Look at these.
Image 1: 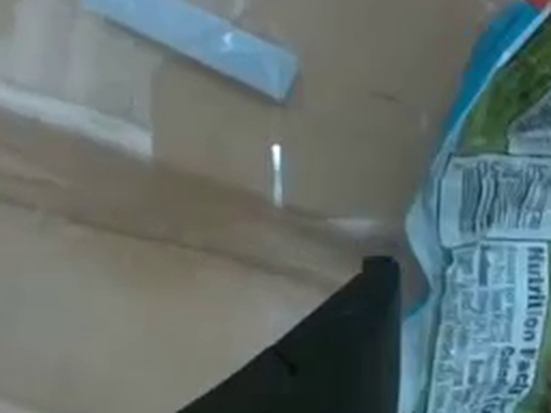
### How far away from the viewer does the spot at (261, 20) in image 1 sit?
5.5 inches

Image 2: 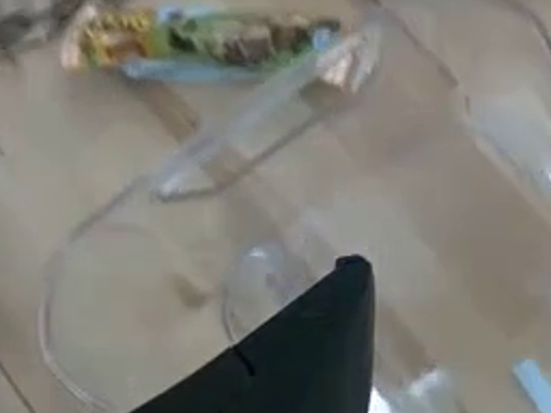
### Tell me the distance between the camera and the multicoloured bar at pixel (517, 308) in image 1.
4.7 inches

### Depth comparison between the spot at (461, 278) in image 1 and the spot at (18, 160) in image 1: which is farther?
the spot at (18, 160) in image 1

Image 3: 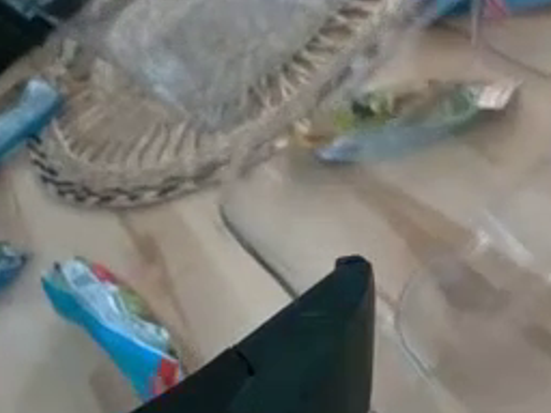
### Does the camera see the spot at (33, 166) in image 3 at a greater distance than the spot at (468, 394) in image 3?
yes

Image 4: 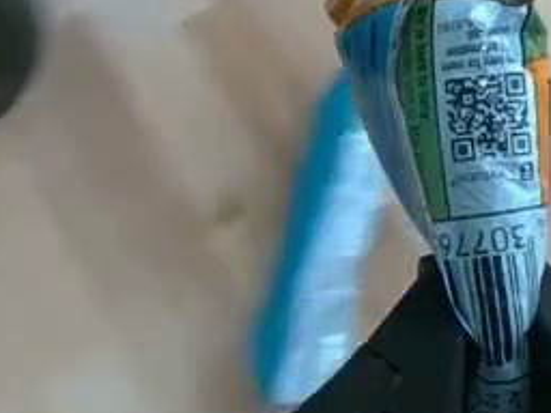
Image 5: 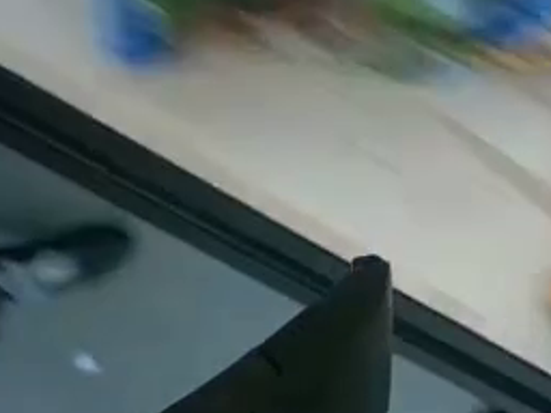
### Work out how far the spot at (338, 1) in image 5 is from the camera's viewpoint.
5.7 inches

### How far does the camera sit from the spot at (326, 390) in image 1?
2.6 inches

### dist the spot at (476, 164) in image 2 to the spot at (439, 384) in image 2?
3.6 inches

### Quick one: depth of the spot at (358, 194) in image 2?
11.9 inches

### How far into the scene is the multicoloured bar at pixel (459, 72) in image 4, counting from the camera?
3.2 inches

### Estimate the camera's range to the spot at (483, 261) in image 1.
4.7 inches

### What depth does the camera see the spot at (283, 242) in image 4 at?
9.3 inches

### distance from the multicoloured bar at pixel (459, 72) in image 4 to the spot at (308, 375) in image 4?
6.3 inches

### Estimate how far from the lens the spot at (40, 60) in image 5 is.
7.6 inches

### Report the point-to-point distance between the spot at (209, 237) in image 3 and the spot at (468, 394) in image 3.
7.4 inches

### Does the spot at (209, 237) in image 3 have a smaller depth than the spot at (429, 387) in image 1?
no

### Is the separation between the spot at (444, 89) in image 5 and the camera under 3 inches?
no

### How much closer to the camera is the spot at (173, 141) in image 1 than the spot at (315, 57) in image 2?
6.2 inches

